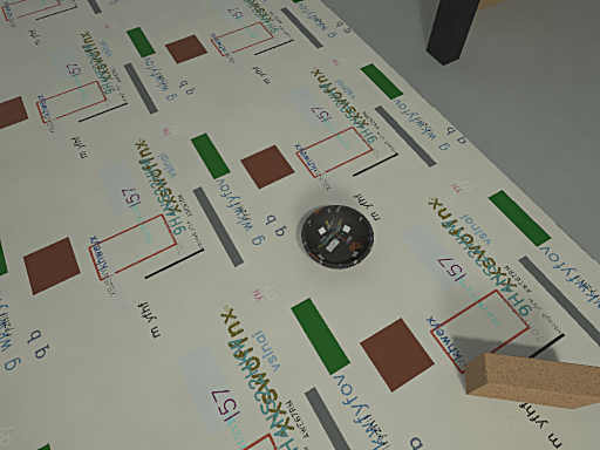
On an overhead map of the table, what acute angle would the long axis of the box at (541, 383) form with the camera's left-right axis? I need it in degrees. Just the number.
8

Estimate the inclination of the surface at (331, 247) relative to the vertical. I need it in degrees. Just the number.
90

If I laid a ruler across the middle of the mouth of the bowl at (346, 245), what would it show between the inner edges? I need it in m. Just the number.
0.07

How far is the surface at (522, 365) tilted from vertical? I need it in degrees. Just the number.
90

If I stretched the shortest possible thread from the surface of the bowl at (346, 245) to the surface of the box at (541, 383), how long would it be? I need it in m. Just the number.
0.14

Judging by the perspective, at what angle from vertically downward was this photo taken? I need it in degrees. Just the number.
31

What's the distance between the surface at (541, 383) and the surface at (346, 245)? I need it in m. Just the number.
0.23

